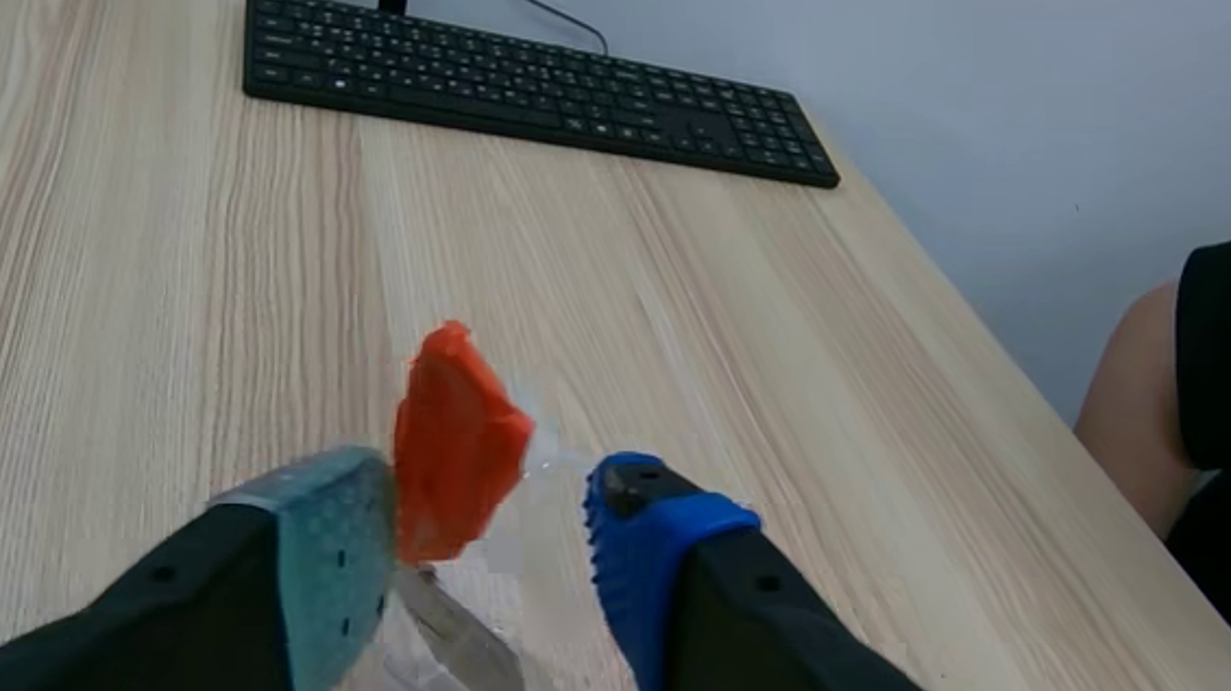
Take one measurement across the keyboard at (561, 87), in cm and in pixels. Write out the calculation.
Real size ~ 40.4 cm
Edge pixels: (244, 38), (810, 127)
Size in pixels = sqrt((810 - 244)**2 + (127 - 38)**2) = 573 px
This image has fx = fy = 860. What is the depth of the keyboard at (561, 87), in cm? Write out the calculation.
Depth = focal length * real size / size in pixels = 860 * 40.4 / 573 = 60.6 cm
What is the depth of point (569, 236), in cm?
48.6
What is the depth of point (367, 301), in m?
0.401
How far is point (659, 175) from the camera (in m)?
0.565
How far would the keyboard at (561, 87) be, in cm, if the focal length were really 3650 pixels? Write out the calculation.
Depth = focal length * real size / size in pixels = 3650 * 40.4 / 573 = 257.3 cm
